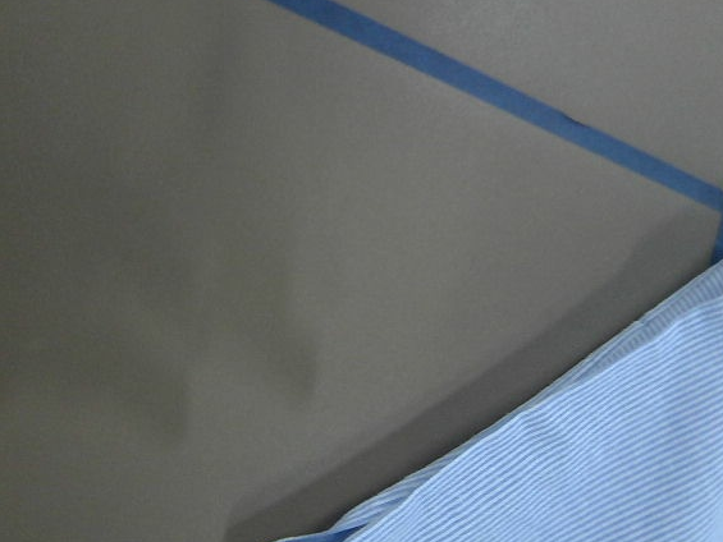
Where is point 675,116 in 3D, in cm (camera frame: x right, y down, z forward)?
(13.2, -6.5, 25.3)

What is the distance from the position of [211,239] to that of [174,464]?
75 millimetres

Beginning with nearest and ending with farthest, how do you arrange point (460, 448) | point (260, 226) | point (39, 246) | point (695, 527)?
1. point (39, 246)
2. point (260, 226)
3. point (460, 448)
4. point (695, 527)

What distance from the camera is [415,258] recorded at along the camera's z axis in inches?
8.68

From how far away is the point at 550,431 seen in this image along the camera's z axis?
23.1 cm

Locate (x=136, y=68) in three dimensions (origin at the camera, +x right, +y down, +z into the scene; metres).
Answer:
(-0.070, -0.063, 0.184)

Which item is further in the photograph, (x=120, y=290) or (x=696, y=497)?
(x=696, y=497)

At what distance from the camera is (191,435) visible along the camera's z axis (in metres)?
0.195

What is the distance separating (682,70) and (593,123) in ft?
0.167

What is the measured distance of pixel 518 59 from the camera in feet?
0.746

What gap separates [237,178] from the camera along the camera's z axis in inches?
7.74

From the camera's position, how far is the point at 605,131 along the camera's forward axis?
0.801ft

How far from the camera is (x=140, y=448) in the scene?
0.189 m

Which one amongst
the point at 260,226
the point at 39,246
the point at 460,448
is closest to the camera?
the point at 39,246

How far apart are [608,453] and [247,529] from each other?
0.145 m

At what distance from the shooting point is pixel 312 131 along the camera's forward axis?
0.205 m

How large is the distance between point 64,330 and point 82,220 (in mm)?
34

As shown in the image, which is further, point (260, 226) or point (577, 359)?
point (577, 359)

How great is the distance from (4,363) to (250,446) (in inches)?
3.17

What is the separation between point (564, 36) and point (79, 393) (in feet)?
0.707

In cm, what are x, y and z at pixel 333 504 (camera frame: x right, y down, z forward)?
(-1.0, 8.4, 21.3)

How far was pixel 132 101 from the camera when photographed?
0.605 feet
